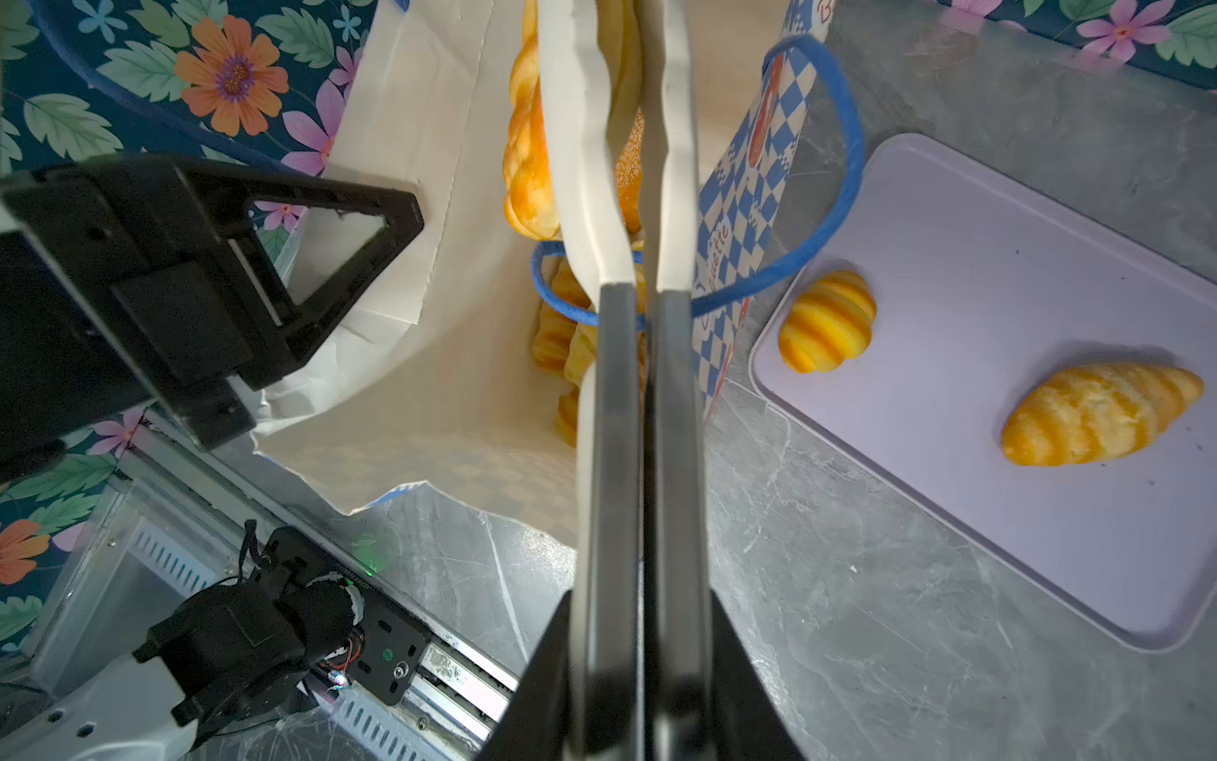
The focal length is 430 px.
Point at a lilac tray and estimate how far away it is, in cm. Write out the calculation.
Location: (1011, 292)
Endpoints: (949, 525), (1128, 240)
Apparent size = √((1128 - 949)² + (525 - 240)²) = 337 px
Real size ≈ 28.0 cm
Distance = focal length × real size / apparent size = 430 × 28.0 / 337 = 35.7 cm
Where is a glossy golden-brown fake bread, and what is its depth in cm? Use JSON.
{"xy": [1100, 410], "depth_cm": 32.0}
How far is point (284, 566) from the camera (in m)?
0.427
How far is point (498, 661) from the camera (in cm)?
40.4
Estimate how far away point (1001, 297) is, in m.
0.377
